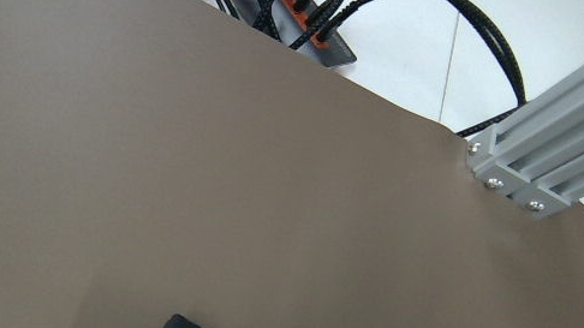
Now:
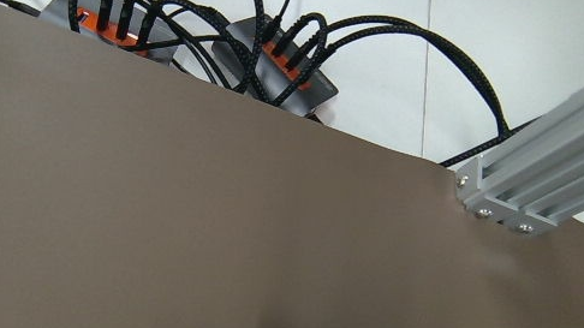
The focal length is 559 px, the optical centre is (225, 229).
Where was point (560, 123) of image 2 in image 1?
[582, 84]
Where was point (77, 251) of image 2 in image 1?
[61, 147]
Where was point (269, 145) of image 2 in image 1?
[276, 83]
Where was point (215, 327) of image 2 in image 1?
[195, 245]
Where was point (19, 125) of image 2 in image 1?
[21, 19]
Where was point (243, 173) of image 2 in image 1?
[245, 104]
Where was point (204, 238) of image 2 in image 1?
[196, 158]
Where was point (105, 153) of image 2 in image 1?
[104, 60]
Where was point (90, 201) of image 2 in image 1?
[82, 102]
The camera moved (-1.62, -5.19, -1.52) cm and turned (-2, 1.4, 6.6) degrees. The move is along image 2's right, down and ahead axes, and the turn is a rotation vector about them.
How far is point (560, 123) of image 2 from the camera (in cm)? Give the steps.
Same point in image 1: (582, 84)
Lens distortion: small
Corrected for the turn = (582, 84) rotated by (2, -1.4, -6.6) degrees = (547, 26)
Parallax in y = 26 - 123 = -97 px
Pixels from centre = 26 - 229 = -203 px
Depth = (focal length × move down - pixels from centre × move ahead) / parallax = (559 × (-5.19) - (-203) × (-1.52)) / (-97) = (-2901.21 - 308.56) / (-97) = -3209.77 / (-97) = 33.1 cm
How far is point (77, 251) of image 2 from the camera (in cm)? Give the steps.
Same point in image 1: (61, 147)
Lens distortion: small
Corrected for the turn = (61, 147) rotated by (2, -1.4, -6.6) degrees = (36, 147)
Parallax in y = 147 - 251 = -104 px
Pixels from centre = 147 - 229 = -82 px
Depth = (focal length × move down - pixels from centre × move ahead) / parallax = (559 × (-5.19) - (-82) × (-1.52)) / (-104) = (-2901.21 - 124.64) / (-104) = -3025.85 / (-104) = 29.1 cm
